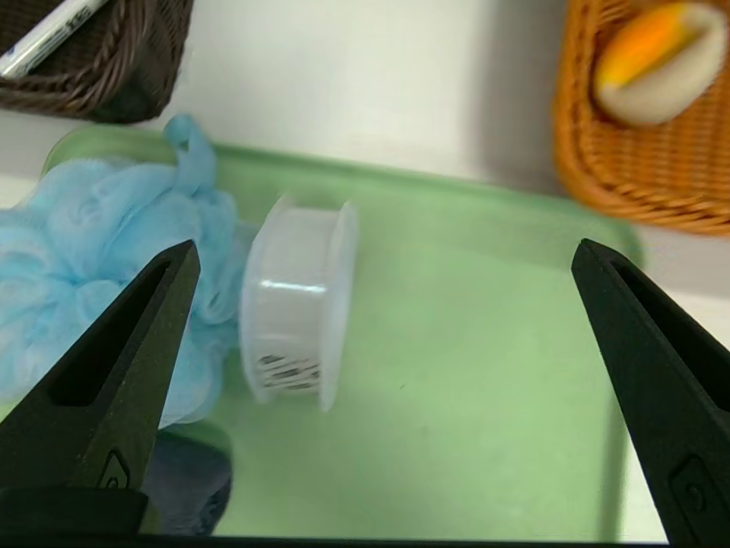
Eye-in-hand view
> Depth reading at pixel [718, 216]? I need it in centimetres.
Approximately 23.0 centimeters.
> Find the distance between pixel [100, 295] and the camera. I need it in centimetres.
Approximately 21.2 centimeters.
> Can you tell how far pixel [522, 442] is from the camera? I need it in centimetres.
Approximately 29.4 centimeters.
> What's the straight distance from pixel [193, 321] over to pixel [389, 310]? I need it in centimetres.
Approximately 12.7 centimeters.
> So how far away from us is pixel [147, 240] in this picture? I need it in centimetres.
Approximately 22.3 centimeters.
> Where along the depth axis is pixel [389, 310], counting from the camera? I need it in centimetres.
Approximately 31.3 centimeters.
> Please report the distance between the lens and pixel [193, 321]. I need it in centimetres.
Approximately 23.0 centimeters.
> distance camera pixel [36, 195]
I need it in centimetres.
Approximately 22.6 centimeters.
